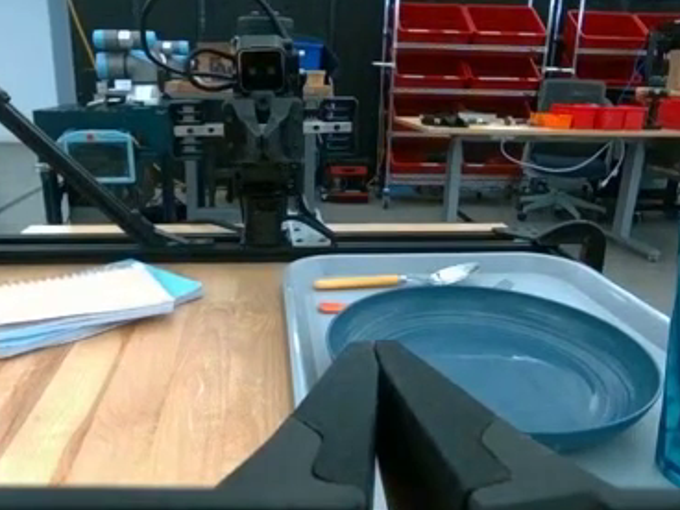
Which has the larger depth value, the spot at x=377, y=335 or the spot at x=509, y=41?
The spot at x=509, y=41 is more distant.
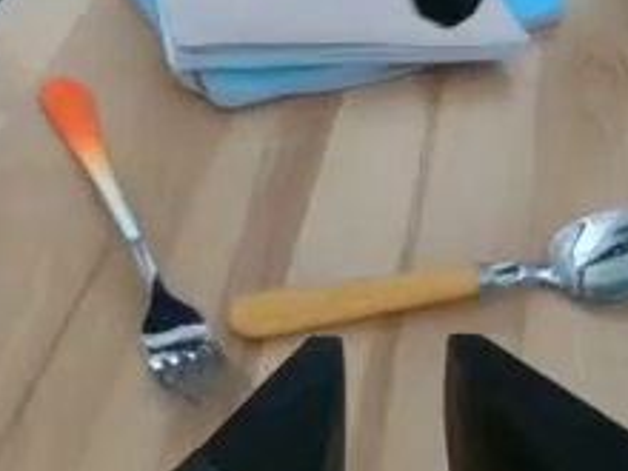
Which has the larger depth value, the spot at x=615, y=429 or the spot at x=375, y=355?
The spot at x=375, y=355 is more distant.
